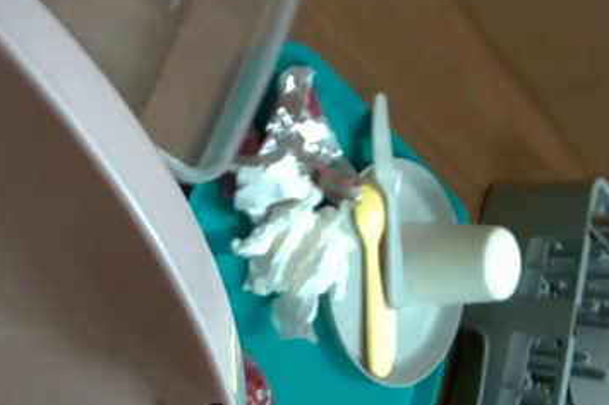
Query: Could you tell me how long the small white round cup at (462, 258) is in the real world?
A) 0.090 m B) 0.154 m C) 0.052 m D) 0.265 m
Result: A
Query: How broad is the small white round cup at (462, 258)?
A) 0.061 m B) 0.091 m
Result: A
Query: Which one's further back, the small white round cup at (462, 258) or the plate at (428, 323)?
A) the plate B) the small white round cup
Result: A
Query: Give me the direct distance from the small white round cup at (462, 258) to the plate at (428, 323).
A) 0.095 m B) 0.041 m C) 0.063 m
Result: A
